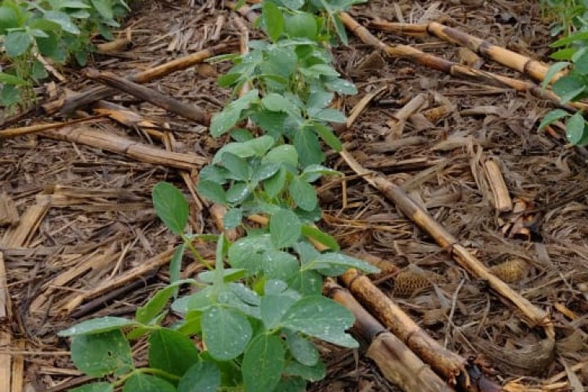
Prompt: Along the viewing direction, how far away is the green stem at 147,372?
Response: about 816mm

